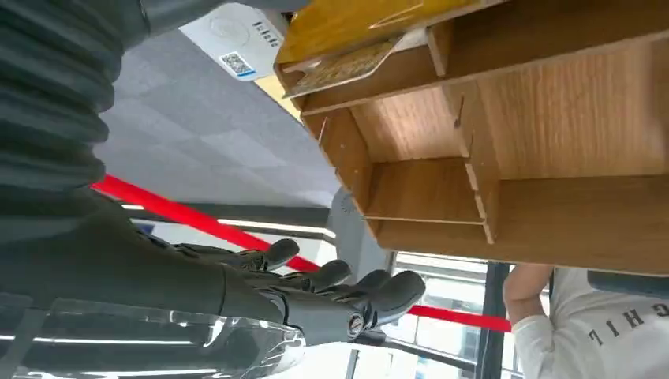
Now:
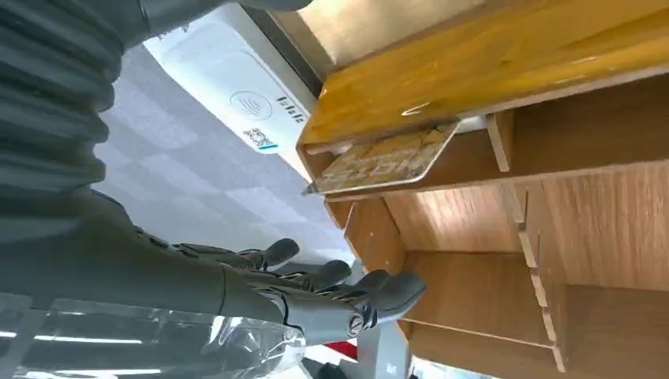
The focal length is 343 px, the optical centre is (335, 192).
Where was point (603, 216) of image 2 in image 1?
[525, 118]
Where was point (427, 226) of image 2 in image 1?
[391, 139]
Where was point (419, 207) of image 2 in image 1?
[382, 121]
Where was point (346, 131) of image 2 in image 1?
[315, 49]
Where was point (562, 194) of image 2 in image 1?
[495, 102]
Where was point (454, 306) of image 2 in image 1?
[411, 203]
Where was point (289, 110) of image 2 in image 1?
[264, 34]
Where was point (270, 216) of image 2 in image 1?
[249, 161]
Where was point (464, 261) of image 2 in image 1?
[420, 167]
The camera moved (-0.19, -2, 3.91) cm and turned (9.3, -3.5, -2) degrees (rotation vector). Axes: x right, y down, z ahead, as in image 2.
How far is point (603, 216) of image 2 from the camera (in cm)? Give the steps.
Match in image 1: (525, 118)
Lens distortion: small
With the camera's turn undone = (525, 118) rotated by (-9.3, 3.5, 2) degrees = (551, 180)
Parallax in x = 551 - 603 = -52 px
Pixels from centre = 551 - 335 = 216 px
Depth = (focal length × move right - pixels from centre × move ahead) / parallax = (343 × (-0.19) - 216 × 3.91) / (-52) = (-65.17 - 844.56) / (-52) = -909.73 / (-52) = 17.5 cm
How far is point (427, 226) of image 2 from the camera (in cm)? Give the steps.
Match in image 1: (391, 139)
Lens distortion: small
With the camera's turn undone = (391, 139) rotated by (-9.3, 3.5, 2) degrees = (413, 197)
Parallax in y = 197 - 226 = -29 px
Pixels from centre = 197 - 192 = 5 px
Depth = (focal length × move down - pixels from centre × move ahead) / parallax = (343 × (-2) - 5 × 3.91) / (-29) = (-686 - 19.55) / (-29) = -705.55 / (-29) = 24.3 cm
